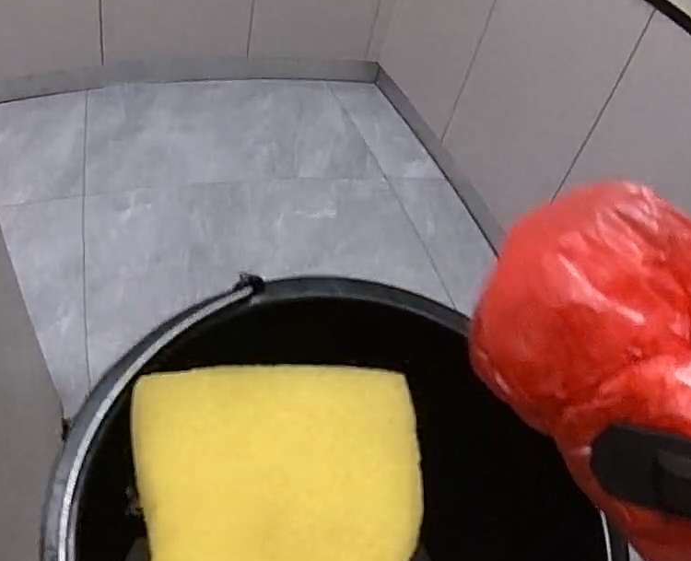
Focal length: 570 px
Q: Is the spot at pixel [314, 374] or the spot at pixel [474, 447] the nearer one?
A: The spot at pixel [314, 374]
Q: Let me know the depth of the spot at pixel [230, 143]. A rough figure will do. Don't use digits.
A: One hundred forty-eight centimetres
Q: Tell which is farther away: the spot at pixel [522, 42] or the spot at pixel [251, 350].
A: The spot at pixel [522, 42]
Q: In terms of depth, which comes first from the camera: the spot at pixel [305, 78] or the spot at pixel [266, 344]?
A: The spot at pixel [266, 344]
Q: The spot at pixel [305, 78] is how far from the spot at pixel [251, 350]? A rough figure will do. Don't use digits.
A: One hundred seventy-one centimetres
